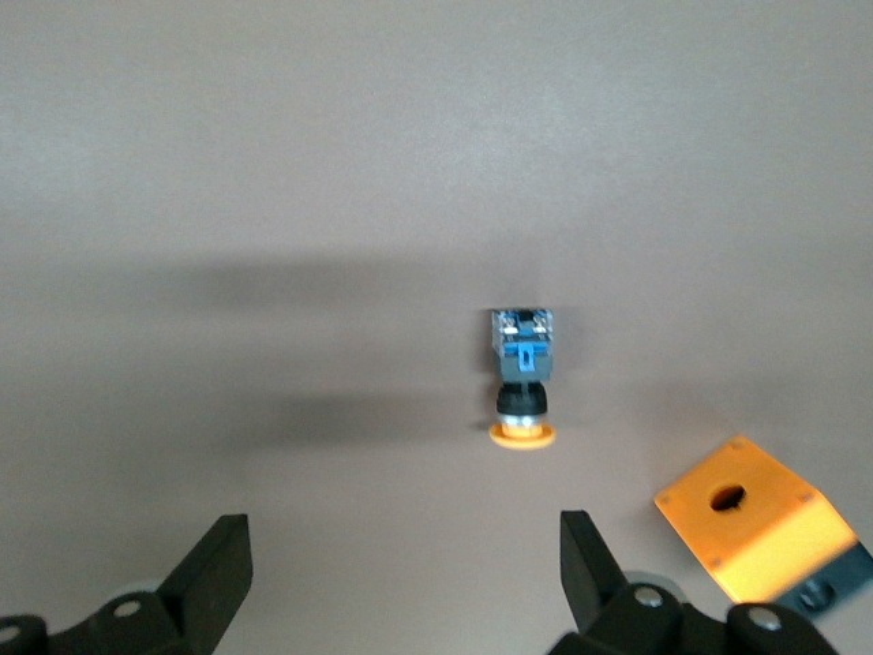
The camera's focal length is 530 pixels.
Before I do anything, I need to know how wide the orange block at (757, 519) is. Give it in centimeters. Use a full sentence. Measured across, the orange block at (757, 519) comes to 7.1 centimeters.
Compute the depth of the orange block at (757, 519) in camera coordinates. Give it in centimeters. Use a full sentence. The orange block at (757, 519) lies at roughly 28.0 centimeters from the camera.
